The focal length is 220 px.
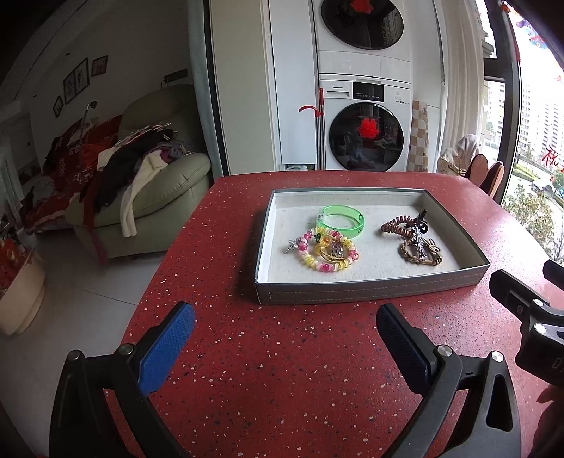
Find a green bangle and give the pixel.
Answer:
[340, 220]

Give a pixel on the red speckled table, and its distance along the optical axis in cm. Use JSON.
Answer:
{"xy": [282, 369], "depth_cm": 16.5}

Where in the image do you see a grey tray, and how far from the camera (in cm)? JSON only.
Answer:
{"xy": [366, 291], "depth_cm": 20.1}

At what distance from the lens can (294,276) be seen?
0.816 ft

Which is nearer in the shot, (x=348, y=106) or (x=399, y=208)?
(x=399, y=208)

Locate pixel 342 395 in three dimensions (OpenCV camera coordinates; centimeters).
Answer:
(4.8, 12.6, 14.0)

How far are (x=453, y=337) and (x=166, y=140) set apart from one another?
1.371 m

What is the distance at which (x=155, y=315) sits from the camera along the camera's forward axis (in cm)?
21.6

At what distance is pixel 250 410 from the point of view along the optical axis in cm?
13.5

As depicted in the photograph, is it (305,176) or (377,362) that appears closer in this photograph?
(377,362)

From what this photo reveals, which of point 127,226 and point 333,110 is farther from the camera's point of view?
point 333,110

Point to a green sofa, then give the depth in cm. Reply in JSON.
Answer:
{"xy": [158, 197], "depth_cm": 83.5}

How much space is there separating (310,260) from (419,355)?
19.5 cm

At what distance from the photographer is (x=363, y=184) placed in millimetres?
453

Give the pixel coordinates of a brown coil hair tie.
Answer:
(396, 225)

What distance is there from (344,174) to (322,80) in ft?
3.010

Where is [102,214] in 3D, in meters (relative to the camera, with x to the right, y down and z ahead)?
(-0.947, -0.139, 0.829)

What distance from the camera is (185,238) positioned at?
13.29 inches

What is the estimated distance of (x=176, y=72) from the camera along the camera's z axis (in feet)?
4.401

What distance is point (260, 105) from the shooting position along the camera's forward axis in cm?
89.7

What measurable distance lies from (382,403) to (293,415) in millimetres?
73

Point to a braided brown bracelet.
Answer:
(406, 253)

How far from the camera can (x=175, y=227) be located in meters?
0.947
